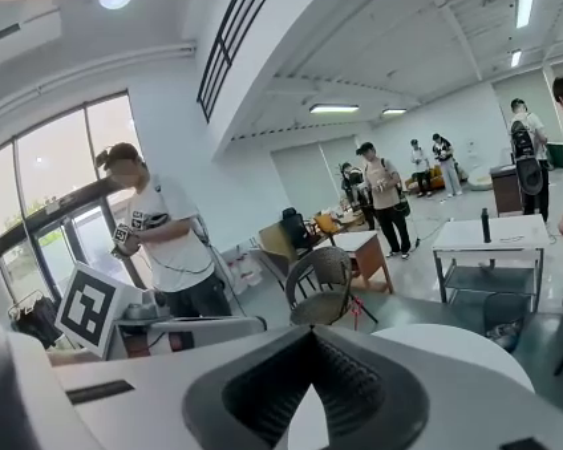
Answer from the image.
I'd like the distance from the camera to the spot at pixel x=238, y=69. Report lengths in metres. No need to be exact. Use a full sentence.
The camera sees the spot at pixel x=238, y=69 at a depth of 2.10 metres.

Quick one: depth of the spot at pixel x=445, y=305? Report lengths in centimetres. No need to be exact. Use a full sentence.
The spot at pixel x=445, y=305 appears at a camera distance of 110 centimetres.

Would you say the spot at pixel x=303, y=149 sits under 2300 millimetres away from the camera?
no

